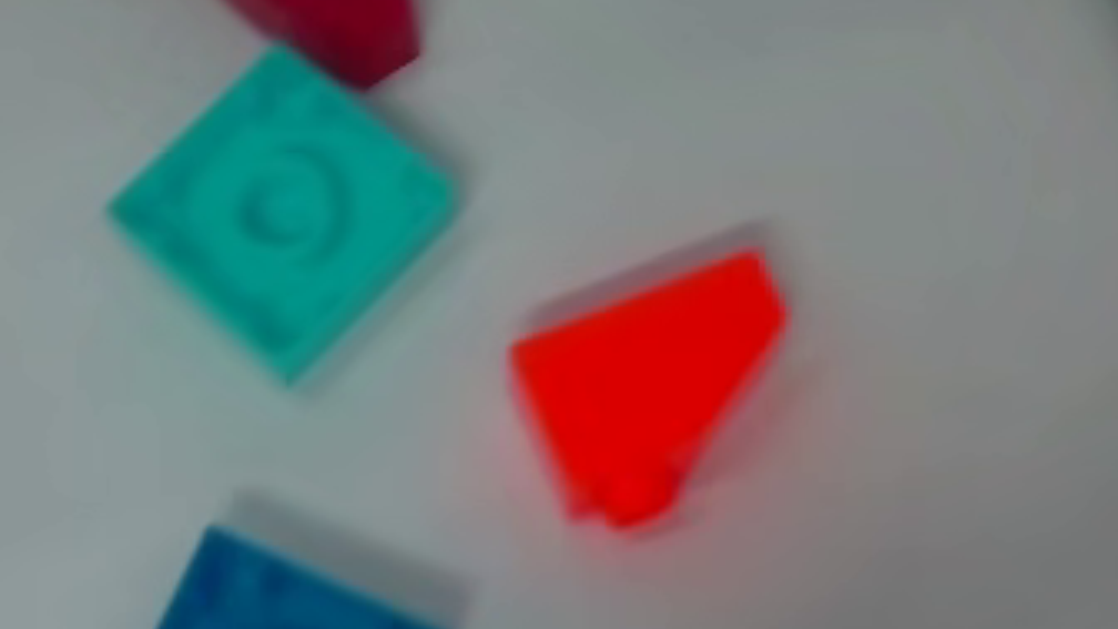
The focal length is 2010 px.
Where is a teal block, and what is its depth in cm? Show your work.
Position in the image: (291, 204)
Endpoints: (198, 122), (382, 295)
Size in the image = sqrt((382 - 198)**2 + (295 - 122)**2) = 253 px
Real size ~ 3.2 cm
Depth = focal length * real size / size in the image = 2010 * 3.2 / 253 = 25.4 cm
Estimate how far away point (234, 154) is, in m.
0.25
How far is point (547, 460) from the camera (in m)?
0.24
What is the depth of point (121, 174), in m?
0.27
